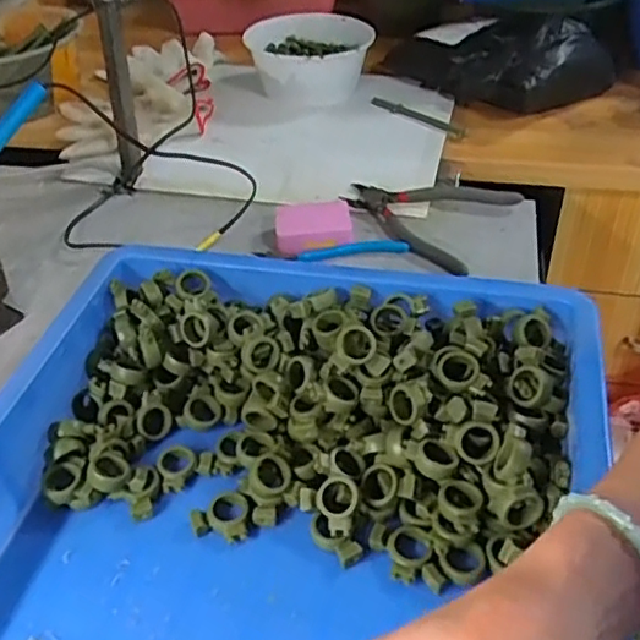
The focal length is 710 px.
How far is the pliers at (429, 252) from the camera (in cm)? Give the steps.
Edge pixels: (354, 183), (517, 205)
True size across the line of sight ≈ 17.0 cm
Size in the image = sqrt((517 - 354)^2 + (205 - 183)^2) = 164 px
Distance from the camera = focal length * true size / size in the image = 710 * 17.0 / 164 = 73.6 cm
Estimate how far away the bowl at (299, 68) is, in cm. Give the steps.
Edge pixels: (242, 41), (374, 41)
True size across the line of sight ≈ 18.2 cm
Size in the image = 374 - 242 = 132 px
Distance from the camera = focal length * true size / size in the image = 710 * 18.2 / 132 = 97.9 cm
